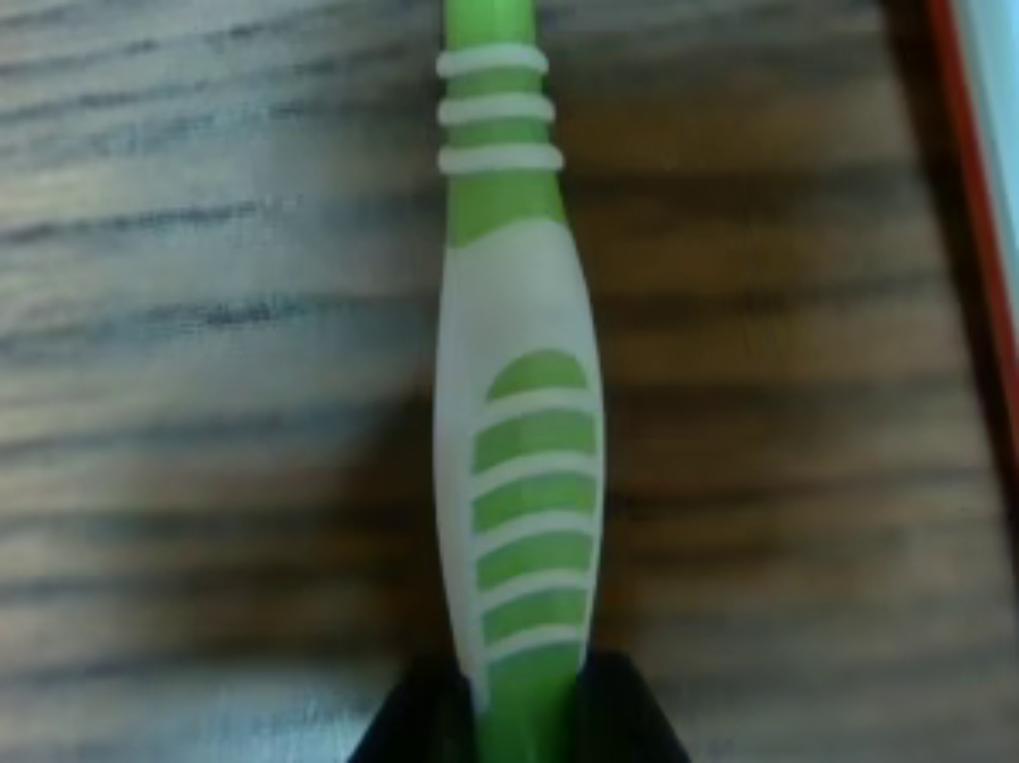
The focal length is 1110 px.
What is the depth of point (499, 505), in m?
0.083
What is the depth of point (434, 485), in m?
0.095
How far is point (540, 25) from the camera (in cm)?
8.7
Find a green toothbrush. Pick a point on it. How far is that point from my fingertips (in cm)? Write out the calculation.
Where the fingertips would meet: at (509, 718), depth ~ 9.5 cm
Green toothbrush: at (516, 338), depth ~ 8.3 cm
Forward = object depth - fingertip depth = 8.3 - 9.5 = -1.2 cm
Right of the fingertips ~ 0.1 cm
Down from the fingertips ~ -3.3 cm
Distance = sqrt(forward**2 + right**2 + down**2) = sqrt((-1.2)**2 + 0.1**2 + (-3.3)**2) = 3.5 cm
